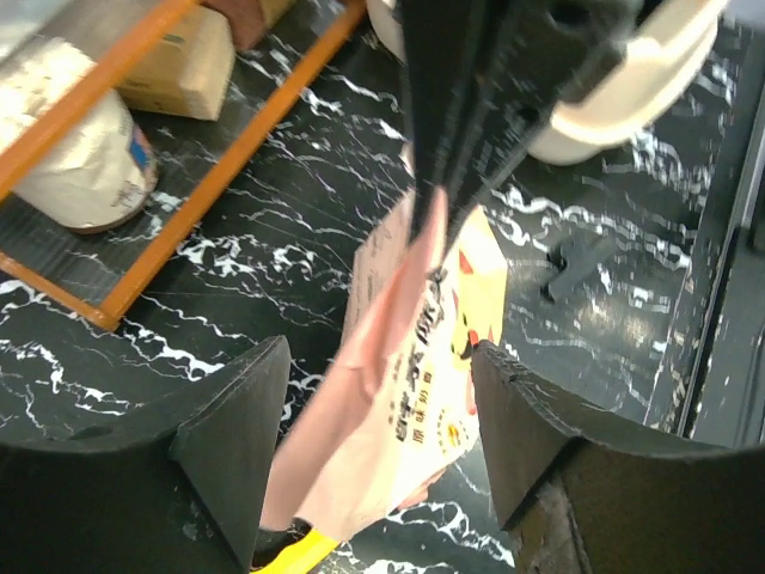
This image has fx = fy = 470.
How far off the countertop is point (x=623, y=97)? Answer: Its height is 4.6 in.
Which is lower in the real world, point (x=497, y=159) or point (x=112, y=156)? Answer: It's point (x=112, y=156).
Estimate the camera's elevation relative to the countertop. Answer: It's 17.2 in up.
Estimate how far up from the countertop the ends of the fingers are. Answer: I'd estimate 11.4 in.
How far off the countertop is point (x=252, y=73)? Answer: It's 0.0 in up.
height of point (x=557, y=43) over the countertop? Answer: Its height is 14.2 in.
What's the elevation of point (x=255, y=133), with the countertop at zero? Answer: Its height is 0.9 in.
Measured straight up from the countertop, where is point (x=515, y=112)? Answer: Its height is 13.4 in.
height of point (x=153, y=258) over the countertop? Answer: It's 1.0 in up.
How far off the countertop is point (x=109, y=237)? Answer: It's 0.0 in up.
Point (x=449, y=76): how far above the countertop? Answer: It's 13.5 in up.
